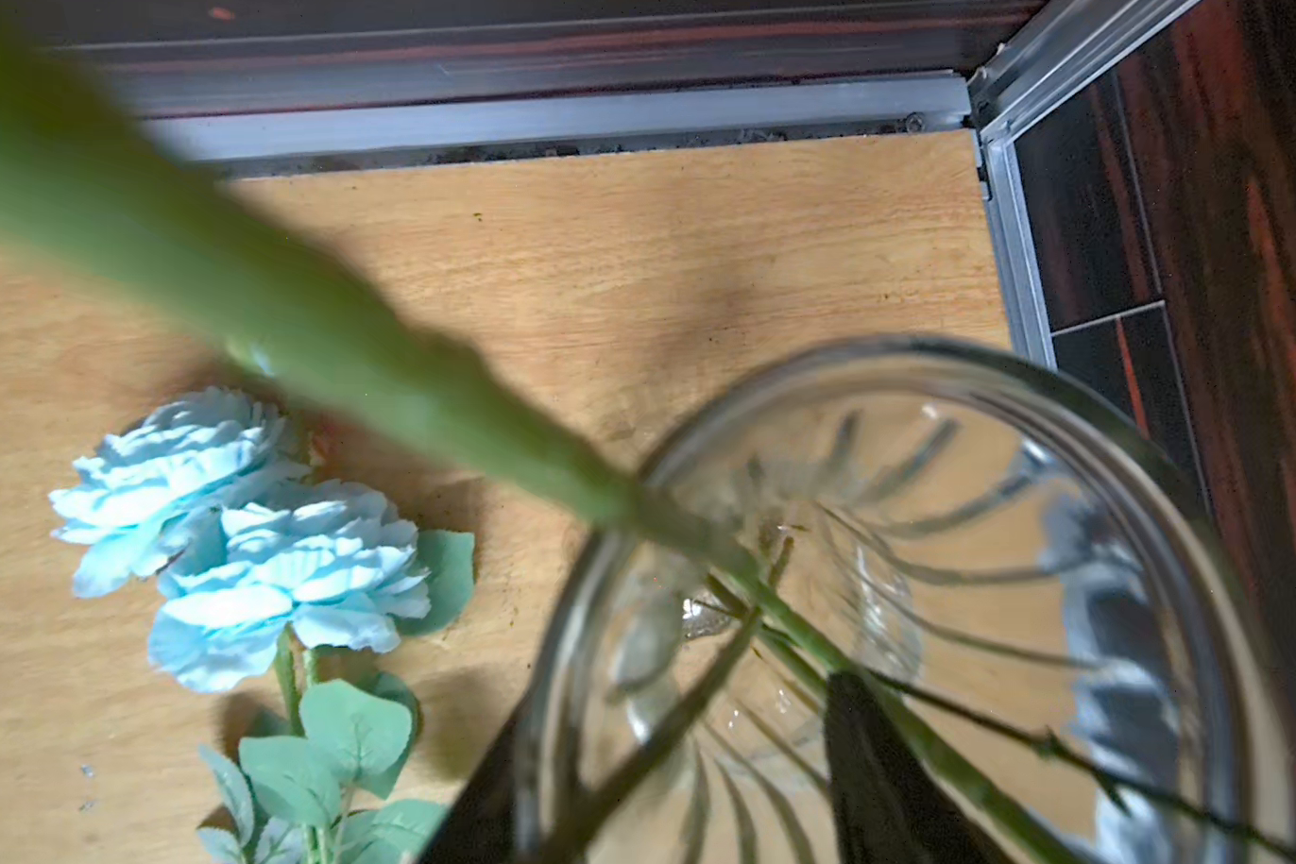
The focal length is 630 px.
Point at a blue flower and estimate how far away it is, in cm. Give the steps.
Position in the image: (197, 461)
Edges: (130, 431), (200, 537)
Apparent size = sqrt((200 - 130)**2 + (537 - 431)**2) = 127 px
Physical size ~ 4.0 cm
Distance = focal length * physical size / apparent size = 630 * 4.0 / 127 = 19.8 cm
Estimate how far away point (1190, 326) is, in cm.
28.1
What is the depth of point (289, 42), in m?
0.246
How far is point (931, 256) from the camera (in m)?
0.320
